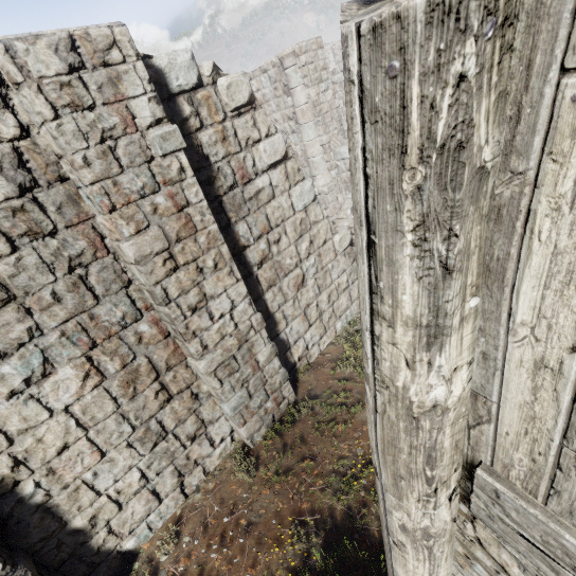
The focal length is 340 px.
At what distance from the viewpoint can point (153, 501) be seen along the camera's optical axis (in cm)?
518

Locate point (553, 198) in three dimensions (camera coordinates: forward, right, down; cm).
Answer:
(98, 76, -25)

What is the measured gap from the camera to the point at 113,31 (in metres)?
3.76

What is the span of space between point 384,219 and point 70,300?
4.17 metres

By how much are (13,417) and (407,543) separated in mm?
4271

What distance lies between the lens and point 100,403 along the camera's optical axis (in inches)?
175

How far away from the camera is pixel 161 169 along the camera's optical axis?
14.1 ft

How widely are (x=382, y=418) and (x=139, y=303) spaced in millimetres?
3928

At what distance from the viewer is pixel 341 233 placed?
772 cm

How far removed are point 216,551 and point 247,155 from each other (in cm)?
606

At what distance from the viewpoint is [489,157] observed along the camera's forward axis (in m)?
1.04

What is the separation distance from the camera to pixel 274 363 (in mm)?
6176

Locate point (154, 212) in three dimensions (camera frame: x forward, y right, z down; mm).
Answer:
(4280, -1673, -934)

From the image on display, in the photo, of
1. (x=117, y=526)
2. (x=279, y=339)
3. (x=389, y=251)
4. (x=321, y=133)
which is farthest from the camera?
(x=321, y=133)

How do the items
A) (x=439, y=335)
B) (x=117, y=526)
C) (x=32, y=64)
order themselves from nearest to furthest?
(x=439, y=335)
(x=32, y=64)
(x=117, y=526)

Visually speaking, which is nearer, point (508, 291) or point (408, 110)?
point (408, 110)

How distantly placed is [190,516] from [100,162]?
5.33m

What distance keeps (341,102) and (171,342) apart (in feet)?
62.1

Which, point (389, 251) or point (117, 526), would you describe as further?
point (117, 526)

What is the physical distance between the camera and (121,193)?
3.99 metres

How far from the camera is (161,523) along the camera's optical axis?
533cm

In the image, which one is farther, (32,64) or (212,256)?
(212,256)

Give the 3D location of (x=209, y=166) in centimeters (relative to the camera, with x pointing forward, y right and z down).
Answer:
(520, -119, -181)
